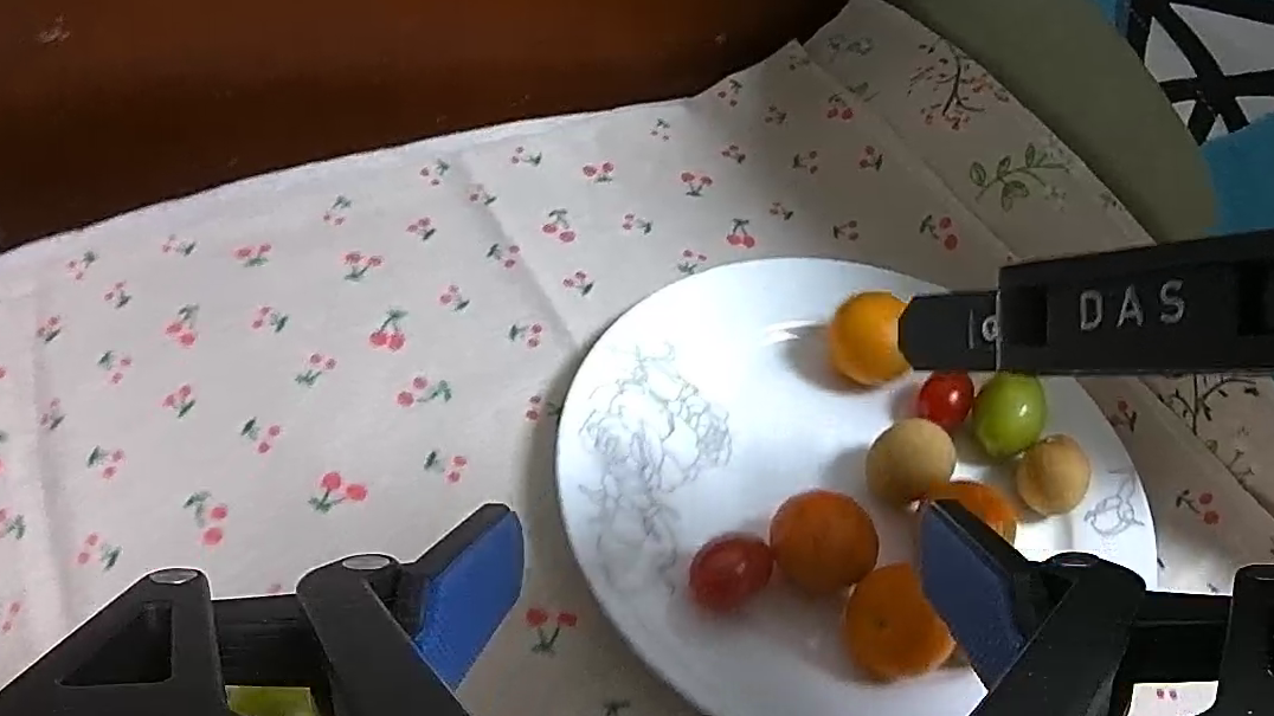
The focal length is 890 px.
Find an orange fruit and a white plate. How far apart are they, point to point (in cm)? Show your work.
Orange fruit: pixel (823, 537), depth ≈ 24.3 cm
White plate: pixel (705, 410), depth ≈ 29.9 cm
Difference across the image ≈ 4.6 cm
Depth difference = 29.9 − 24.3 = 5.6 cm
Straight-line distance = √(difference across the image² + depth difference²) = √(4.6² + 5.6²) = 7.2 cm
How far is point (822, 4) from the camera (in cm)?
44.0
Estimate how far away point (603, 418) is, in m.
0.277
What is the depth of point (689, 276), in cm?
35.3
